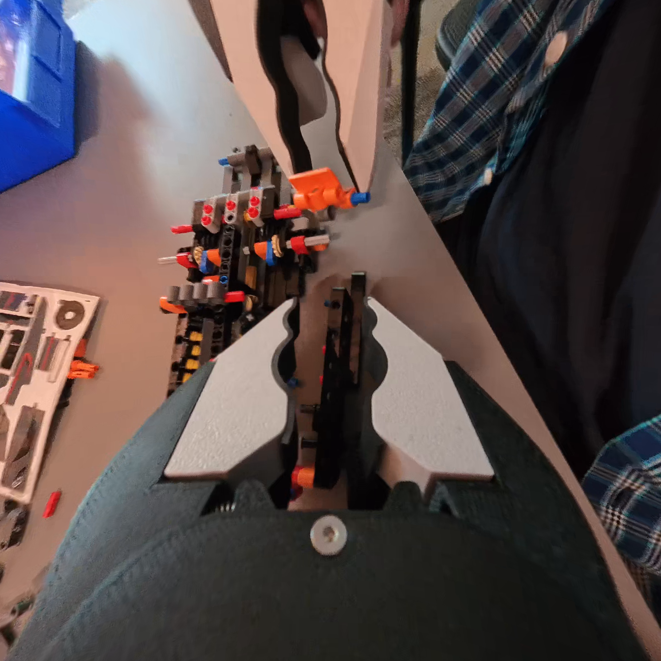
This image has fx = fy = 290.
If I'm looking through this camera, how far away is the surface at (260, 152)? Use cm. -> Roughly 20.6 cm.
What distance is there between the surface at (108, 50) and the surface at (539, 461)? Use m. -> Around 0.501 m, point to point.
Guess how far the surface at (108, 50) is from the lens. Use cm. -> That's 31.5 cm.
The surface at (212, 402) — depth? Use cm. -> Its depth is about 7.9 cm.
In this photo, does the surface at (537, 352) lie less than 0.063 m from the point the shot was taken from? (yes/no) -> no
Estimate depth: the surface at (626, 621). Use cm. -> It's roughly 4.3 cm from the lens.
